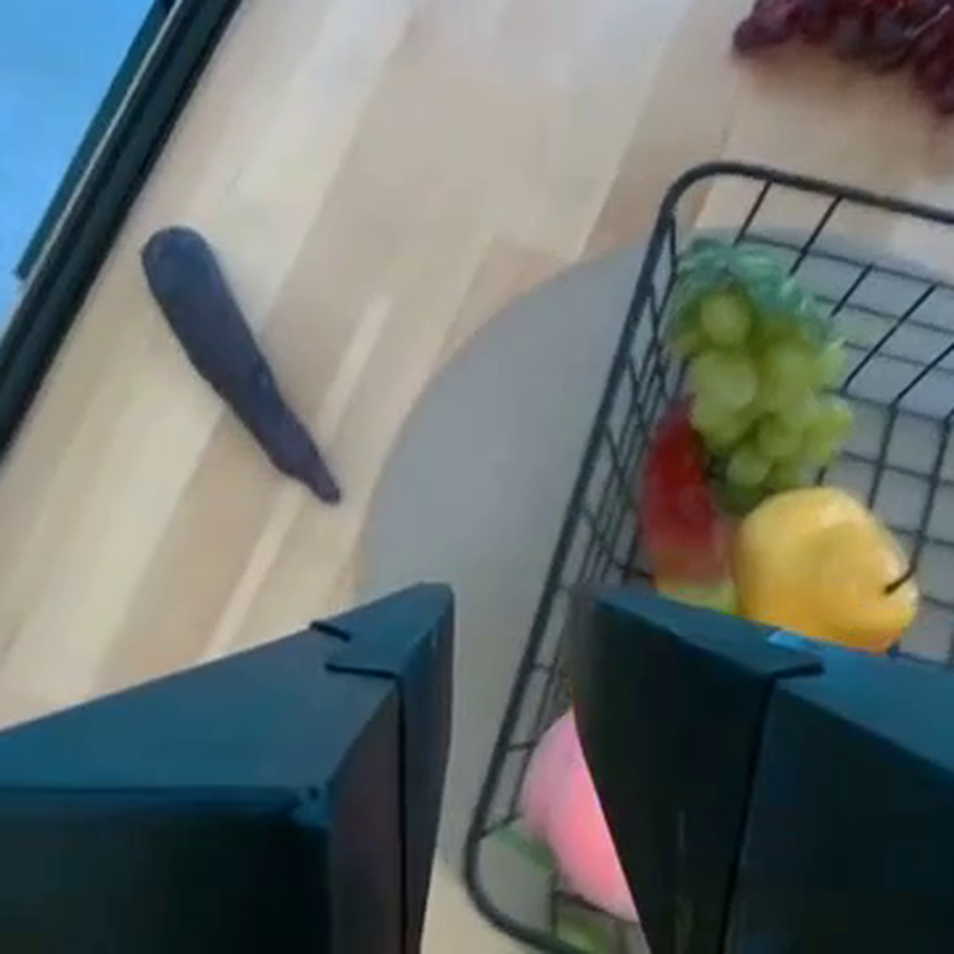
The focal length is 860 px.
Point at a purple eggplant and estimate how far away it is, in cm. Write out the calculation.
Location: (178, 263)
Endpoints: (159, 230), (291, 476)
Apparent size = √((291 − 159)² + (476 − 230)²) = 279 px
Actual size ≈ 14.5 cm
Depth = focal length × actual size / apparent size = 860 × 14.5 / 279 = 44.7 cm
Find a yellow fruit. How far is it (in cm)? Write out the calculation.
Location: (828, 586)
Endpoints: (735, 538), (916, 590)
Apparent size = √((916 − 735)² + (590 − 538)²) = 188 px
Actual size ≈ 7.2 cm
Depth = focal length × actual size / apparent size = 860 × 7.2 / 188 = 32.9 cm
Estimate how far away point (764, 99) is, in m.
0.46
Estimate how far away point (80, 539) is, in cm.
44.5
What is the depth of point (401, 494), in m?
0.43
